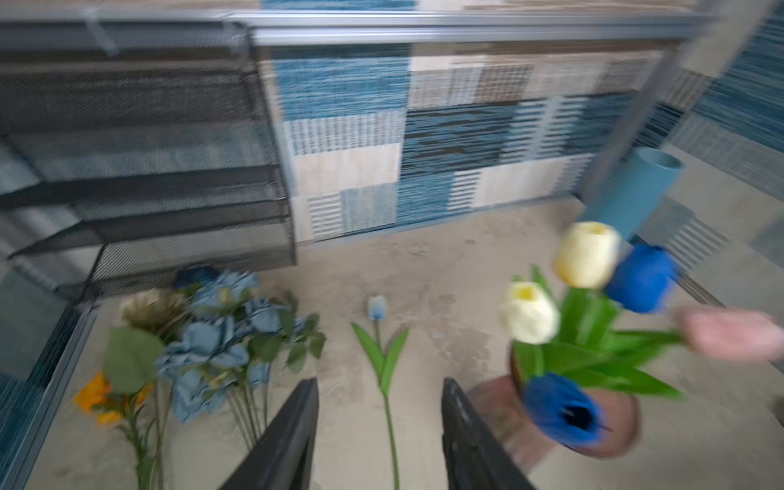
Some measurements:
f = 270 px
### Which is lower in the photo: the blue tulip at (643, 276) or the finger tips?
the finger tips

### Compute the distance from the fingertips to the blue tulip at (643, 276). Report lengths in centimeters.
around 19.5 centimeters

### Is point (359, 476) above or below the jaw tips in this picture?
below

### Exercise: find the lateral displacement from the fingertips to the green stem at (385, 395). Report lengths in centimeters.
right: 1.6 centimeters

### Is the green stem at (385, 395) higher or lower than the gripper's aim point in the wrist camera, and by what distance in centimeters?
down: 29.7 centimeters

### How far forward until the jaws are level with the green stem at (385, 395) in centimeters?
around 20.8 centimeters

